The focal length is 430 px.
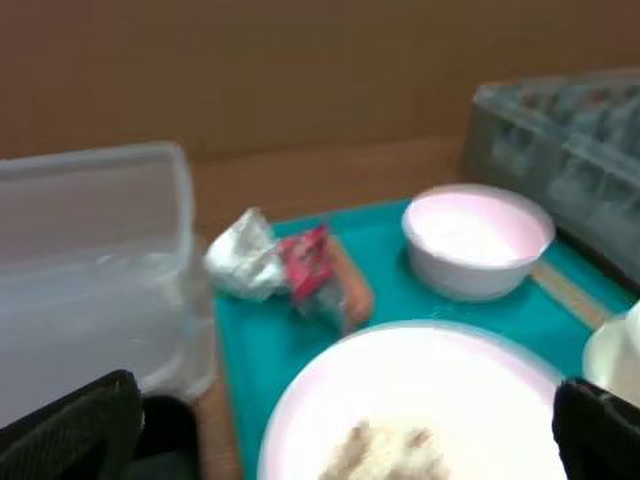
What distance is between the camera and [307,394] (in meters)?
0.259

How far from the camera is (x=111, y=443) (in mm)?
87

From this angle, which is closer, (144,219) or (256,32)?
(144,219)

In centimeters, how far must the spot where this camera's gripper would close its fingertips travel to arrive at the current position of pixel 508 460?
18.0

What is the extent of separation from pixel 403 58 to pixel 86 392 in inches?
24.17

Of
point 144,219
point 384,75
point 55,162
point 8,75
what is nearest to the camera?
point 55,162

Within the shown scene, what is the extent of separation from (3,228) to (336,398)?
12.31 inches

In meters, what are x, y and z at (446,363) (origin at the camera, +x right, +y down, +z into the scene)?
(0.082, 0.080, 0.276)

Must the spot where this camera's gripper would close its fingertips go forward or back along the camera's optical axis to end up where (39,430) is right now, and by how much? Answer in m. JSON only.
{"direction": "back", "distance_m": 0.026}

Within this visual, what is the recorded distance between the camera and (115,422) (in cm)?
8.8

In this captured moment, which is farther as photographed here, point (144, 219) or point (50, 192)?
point (144, 219)

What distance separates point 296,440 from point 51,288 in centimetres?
27.1

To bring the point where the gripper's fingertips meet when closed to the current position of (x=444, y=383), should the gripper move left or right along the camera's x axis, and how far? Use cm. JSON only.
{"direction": "right", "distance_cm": 7.3}

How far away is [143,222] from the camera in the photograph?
1.313 feet

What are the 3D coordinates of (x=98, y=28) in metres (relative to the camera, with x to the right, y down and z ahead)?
(-0.252, -0.241, 0.508)

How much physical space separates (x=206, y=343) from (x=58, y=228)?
0.187 metres

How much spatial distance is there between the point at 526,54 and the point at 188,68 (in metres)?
0.492

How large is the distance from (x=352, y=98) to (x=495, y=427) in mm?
491

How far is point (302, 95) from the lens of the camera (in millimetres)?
599

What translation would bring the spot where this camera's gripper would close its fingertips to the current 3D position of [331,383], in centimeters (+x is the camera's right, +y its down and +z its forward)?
(0.2, 5.4, 17.1)

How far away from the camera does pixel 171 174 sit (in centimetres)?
37.4

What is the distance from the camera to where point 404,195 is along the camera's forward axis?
1.645 feet

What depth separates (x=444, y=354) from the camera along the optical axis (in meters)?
0.280

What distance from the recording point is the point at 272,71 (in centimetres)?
57.4

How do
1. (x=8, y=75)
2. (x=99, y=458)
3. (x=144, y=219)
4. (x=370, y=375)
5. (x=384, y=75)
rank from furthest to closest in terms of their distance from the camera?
(x=384, y=75), (x=8, y=75), (x=144, y=219), (x=370, y=375), (x=99, y=458)

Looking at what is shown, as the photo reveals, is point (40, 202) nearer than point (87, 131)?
Yes

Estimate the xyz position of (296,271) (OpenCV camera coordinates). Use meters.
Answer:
(-0.016, 0.023, 0.316)
